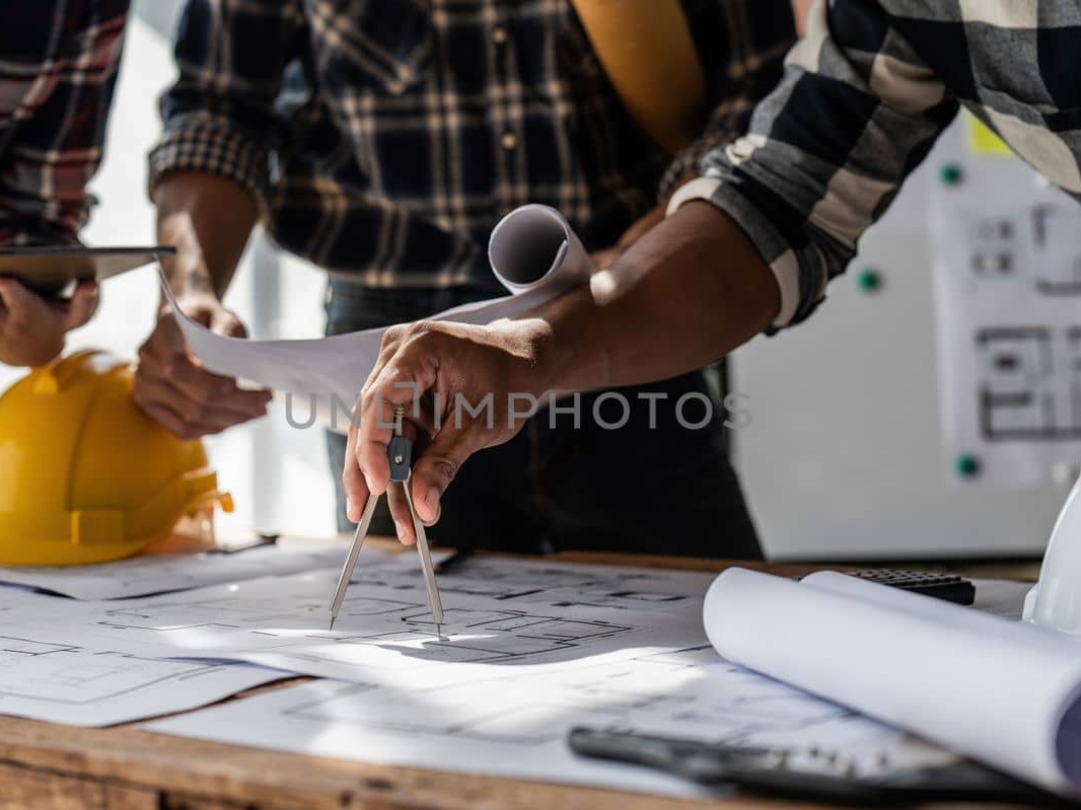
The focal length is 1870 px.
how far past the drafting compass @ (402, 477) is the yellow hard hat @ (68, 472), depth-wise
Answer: 37 cm.
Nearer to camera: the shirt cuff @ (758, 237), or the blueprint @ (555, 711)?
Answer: The blueprint.
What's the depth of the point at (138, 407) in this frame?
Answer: 148 cm.
